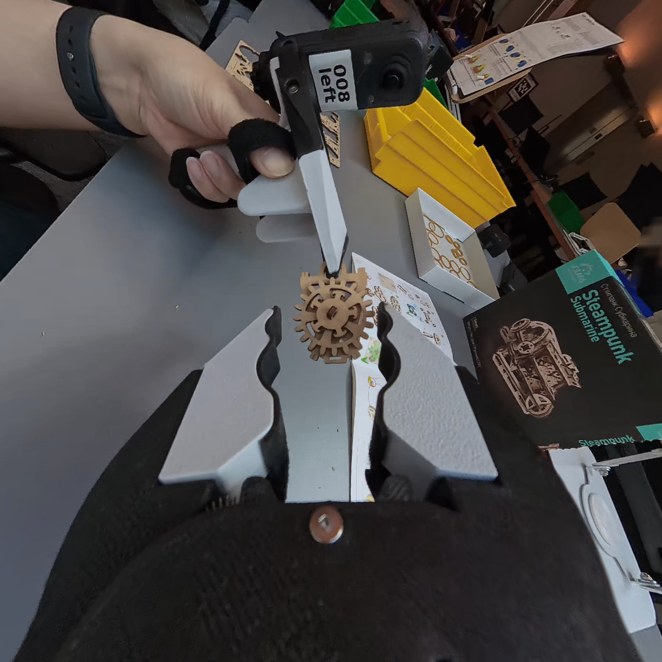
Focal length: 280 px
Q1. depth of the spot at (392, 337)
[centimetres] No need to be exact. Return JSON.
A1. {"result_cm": 11}

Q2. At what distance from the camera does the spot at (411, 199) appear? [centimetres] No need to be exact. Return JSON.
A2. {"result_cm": 49}

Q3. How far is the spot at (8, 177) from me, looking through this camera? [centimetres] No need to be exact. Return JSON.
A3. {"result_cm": 75}

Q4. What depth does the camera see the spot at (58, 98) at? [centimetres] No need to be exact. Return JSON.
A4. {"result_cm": 18}

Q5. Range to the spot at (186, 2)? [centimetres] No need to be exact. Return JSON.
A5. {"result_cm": 78}

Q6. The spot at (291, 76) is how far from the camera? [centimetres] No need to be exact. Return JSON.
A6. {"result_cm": 15}

